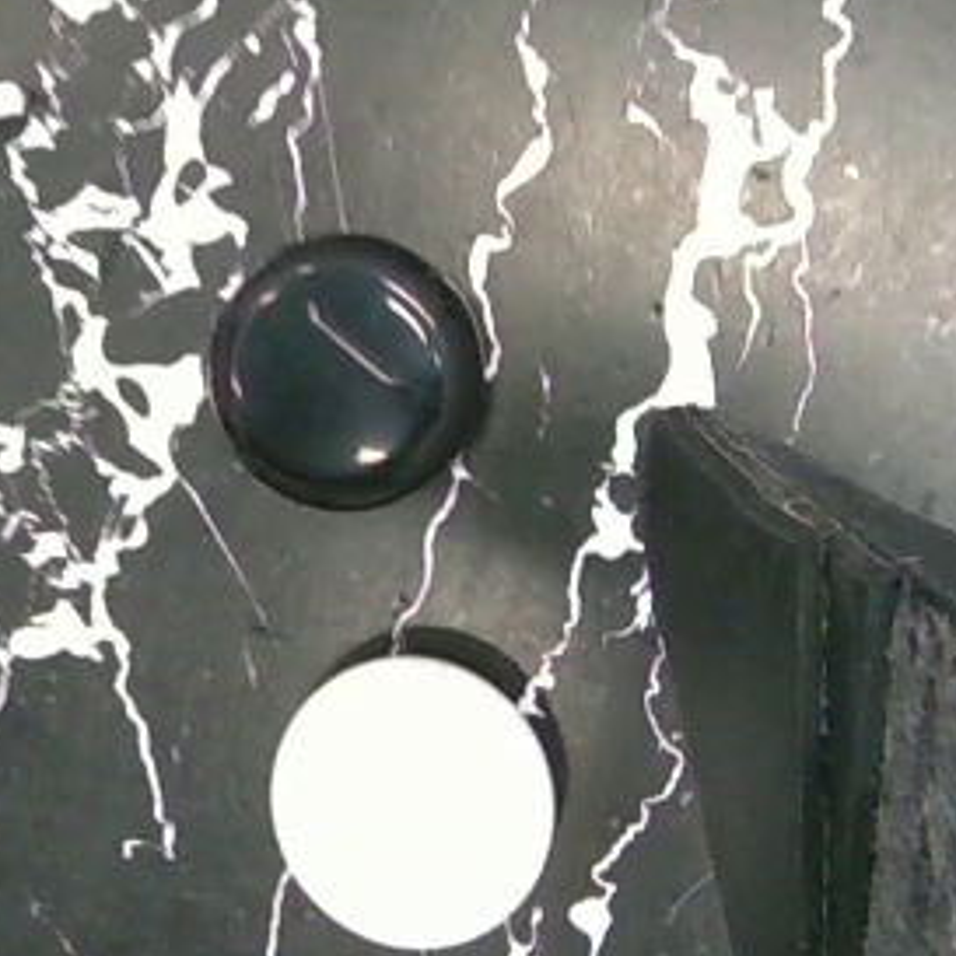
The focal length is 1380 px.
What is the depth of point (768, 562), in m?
0.110
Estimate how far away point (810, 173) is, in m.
0.239
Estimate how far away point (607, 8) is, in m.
0.248
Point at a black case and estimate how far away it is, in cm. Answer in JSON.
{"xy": [351, 372], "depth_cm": 23.8}
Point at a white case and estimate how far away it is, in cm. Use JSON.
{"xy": [411, 807], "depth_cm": 23.7}
